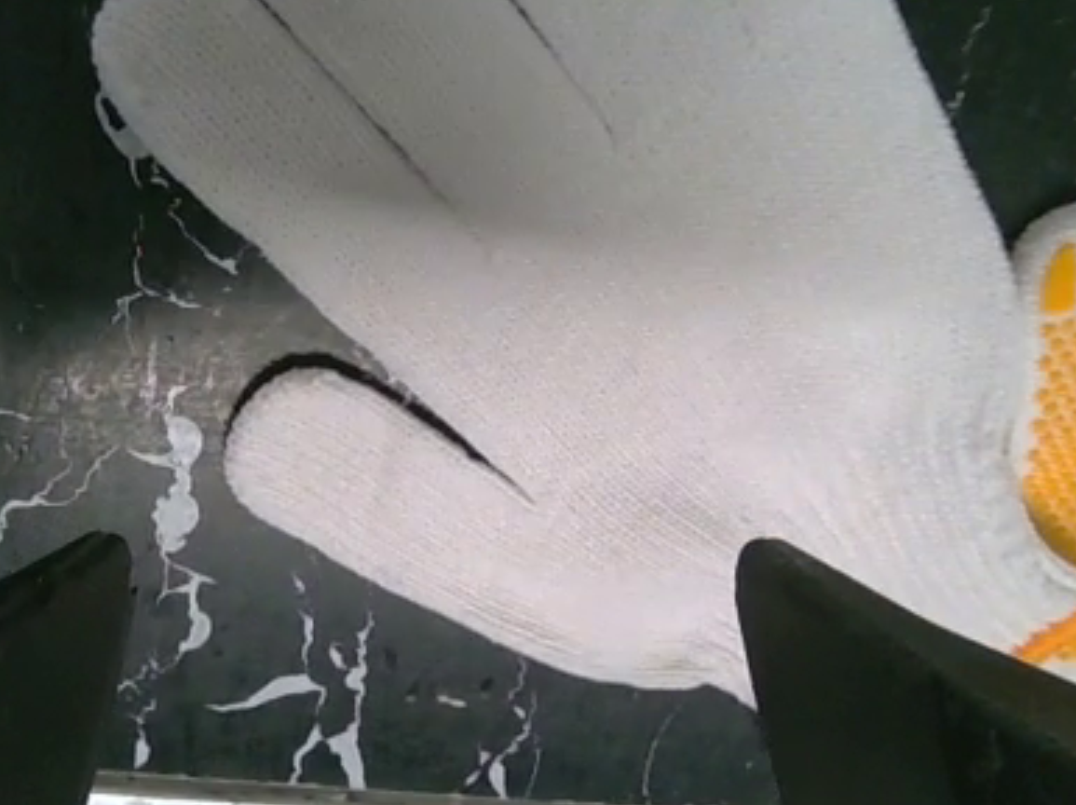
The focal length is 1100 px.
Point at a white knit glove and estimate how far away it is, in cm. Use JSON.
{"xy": [585, 135], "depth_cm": 18.5}
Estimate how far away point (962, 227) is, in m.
0.20
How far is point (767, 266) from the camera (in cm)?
20.0
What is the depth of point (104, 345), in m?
0.19
